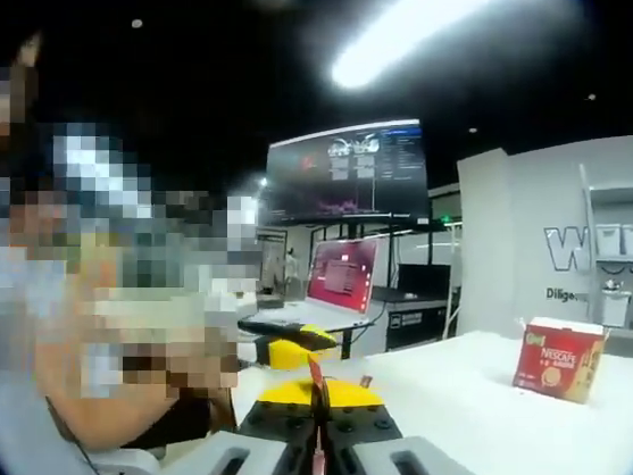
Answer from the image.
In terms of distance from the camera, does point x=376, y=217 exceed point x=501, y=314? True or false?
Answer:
False.
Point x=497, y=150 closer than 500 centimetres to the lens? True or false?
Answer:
True.
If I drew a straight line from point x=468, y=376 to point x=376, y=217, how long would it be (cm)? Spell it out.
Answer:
Fifty-four centimetres.
